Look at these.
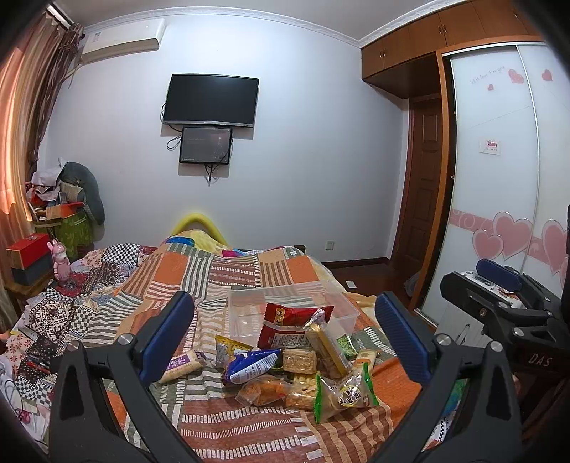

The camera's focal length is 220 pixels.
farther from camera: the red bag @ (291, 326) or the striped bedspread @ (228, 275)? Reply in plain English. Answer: That's the striped bedspread.
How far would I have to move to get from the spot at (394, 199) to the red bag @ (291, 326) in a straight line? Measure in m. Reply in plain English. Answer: ~2.37 meters
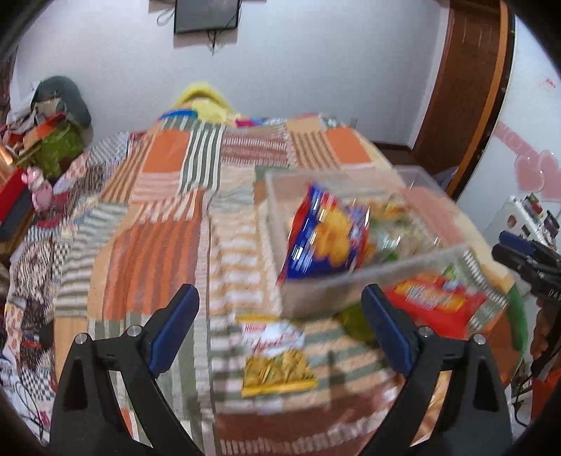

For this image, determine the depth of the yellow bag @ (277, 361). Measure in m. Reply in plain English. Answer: I'd say 0.17 meters.
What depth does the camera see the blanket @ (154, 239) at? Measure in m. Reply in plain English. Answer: About 0.29 meters from the camera.
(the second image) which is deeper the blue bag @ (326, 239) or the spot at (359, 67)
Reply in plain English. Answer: The spot at (359, 67) is further away.
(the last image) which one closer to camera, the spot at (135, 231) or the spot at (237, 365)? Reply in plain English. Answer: The spot at (237, 365) is closest.
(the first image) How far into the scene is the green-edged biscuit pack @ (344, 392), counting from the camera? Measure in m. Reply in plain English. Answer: I'd say 0.24 meters.
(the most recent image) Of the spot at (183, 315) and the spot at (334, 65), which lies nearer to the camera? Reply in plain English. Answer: The closer one is the spot at (183, 315).
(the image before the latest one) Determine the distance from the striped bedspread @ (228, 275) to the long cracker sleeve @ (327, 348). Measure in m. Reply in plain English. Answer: Somewhere around 0.56 meters.
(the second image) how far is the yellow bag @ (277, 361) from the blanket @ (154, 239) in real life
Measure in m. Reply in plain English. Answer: Around 0.25 meters, point to point.
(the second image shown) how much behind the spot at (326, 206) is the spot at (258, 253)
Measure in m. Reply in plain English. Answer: The gap is 0.11 meters.
